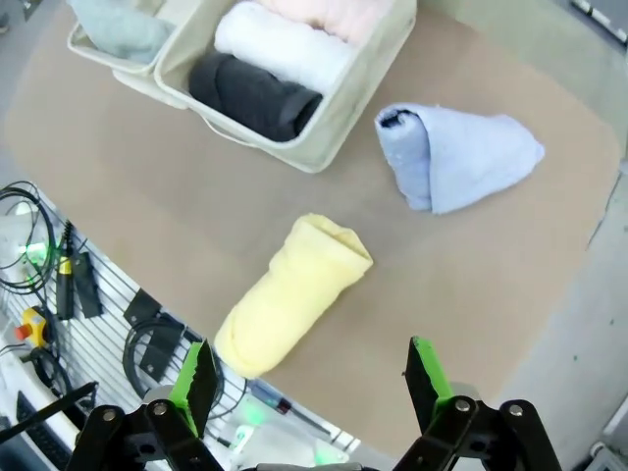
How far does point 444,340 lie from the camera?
1.224ft
